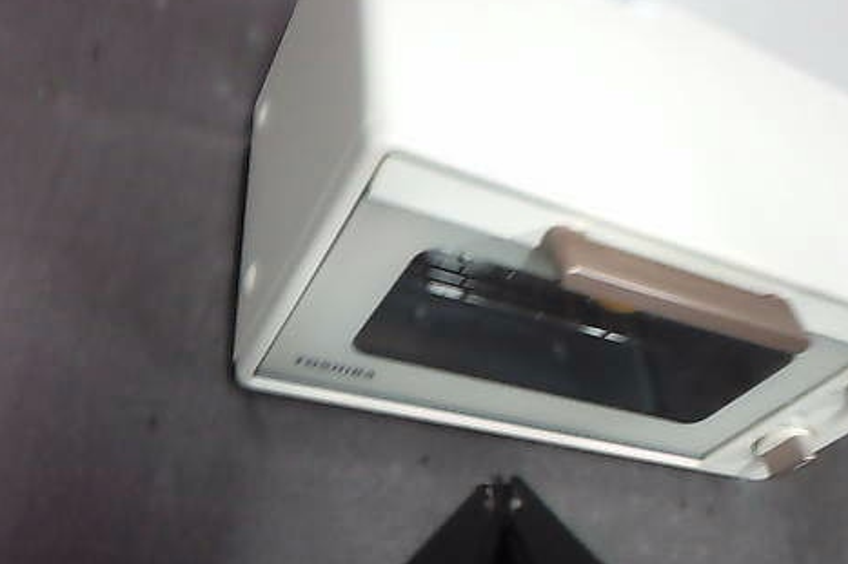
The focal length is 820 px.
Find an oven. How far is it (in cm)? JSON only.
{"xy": [600, 249], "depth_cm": 32.9}
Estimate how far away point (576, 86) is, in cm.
36.8
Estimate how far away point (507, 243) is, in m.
0.33
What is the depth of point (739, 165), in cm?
40.8
